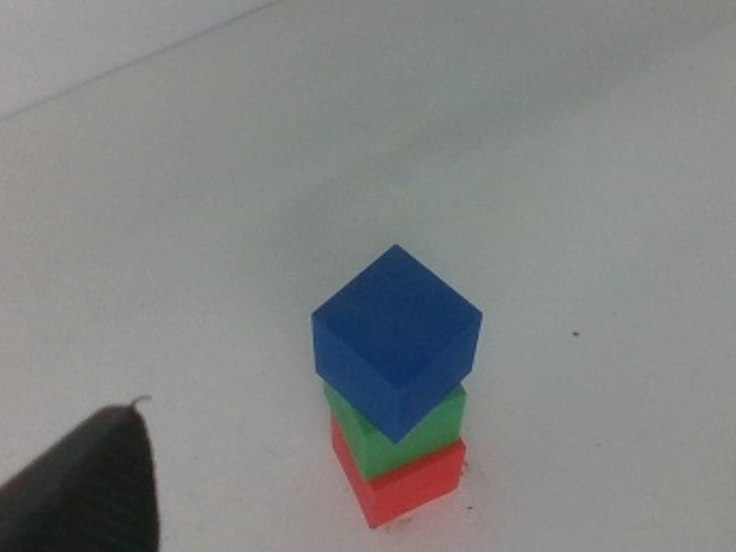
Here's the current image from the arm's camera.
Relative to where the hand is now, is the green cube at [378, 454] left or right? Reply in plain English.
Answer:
Easy: left.
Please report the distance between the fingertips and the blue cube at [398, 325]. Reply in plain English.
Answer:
Around 272 millimetres to the blue cube at [398, 325].
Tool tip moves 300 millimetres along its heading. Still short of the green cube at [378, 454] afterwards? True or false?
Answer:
False.
